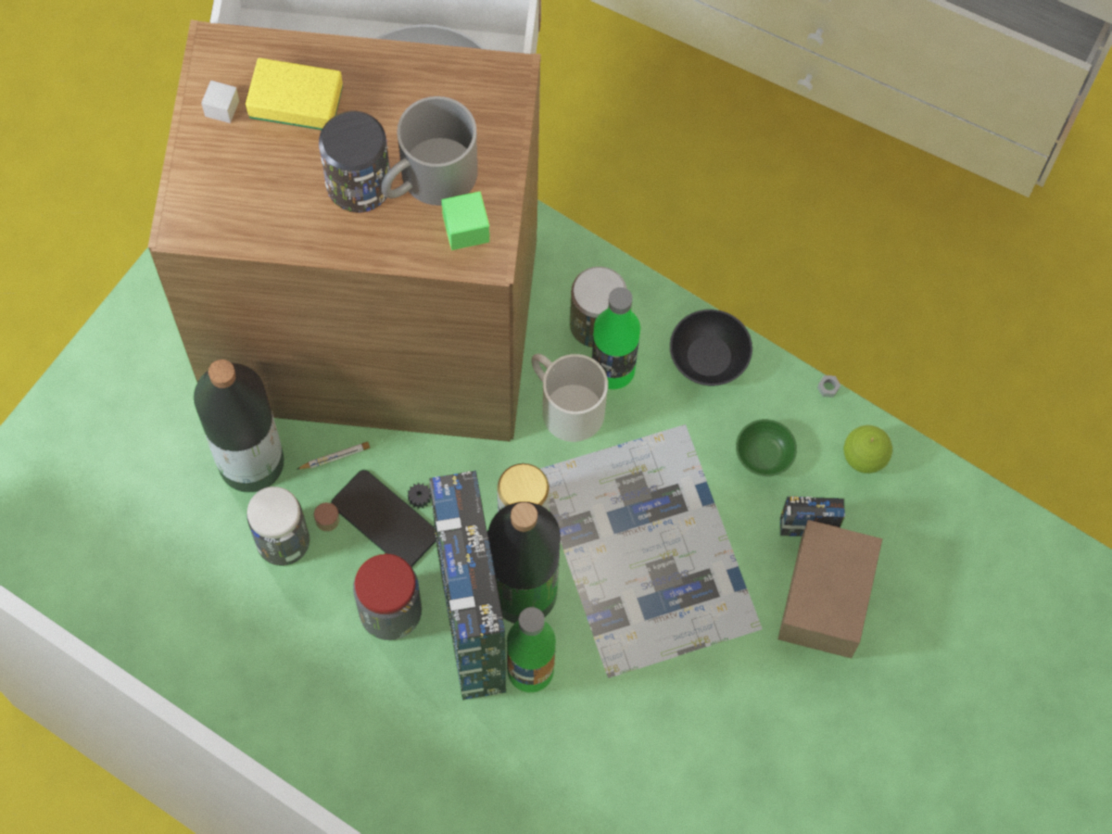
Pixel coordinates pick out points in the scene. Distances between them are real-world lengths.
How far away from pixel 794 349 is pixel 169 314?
127.5 centimetres

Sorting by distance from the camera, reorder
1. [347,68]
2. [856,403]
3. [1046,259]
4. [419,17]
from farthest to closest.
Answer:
[1046,259]
[856,403]
[419,17]
[347,68]

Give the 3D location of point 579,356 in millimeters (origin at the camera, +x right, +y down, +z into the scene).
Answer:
(31, -79, 2842)

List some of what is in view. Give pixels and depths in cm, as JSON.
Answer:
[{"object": "can", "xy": [590, 300], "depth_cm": 286.3}, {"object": "cube", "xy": [221, 101], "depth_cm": 249.1}]

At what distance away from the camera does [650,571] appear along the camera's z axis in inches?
112.00

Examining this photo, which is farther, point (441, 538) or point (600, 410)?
point (600, 410)

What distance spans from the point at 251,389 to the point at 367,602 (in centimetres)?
29.8

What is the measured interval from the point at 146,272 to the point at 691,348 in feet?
2.459

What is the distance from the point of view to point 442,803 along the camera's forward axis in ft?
8.958

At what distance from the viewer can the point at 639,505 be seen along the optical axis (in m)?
2.877

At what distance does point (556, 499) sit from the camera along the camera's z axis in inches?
113.33

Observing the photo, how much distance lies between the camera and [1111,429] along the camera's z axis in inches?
148.90

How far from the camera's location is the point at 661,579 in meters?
2.841

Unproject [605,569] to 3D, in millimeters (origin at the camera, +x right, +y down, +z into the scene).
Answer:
(64, 198, 2845)

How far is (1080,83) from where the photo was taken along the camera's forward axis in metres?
3.368

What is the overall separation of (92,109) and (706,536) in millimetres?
1681

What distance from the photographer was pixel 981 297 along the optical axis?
152.31 inches

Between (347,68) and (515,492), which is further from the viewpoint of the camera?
(515,492)
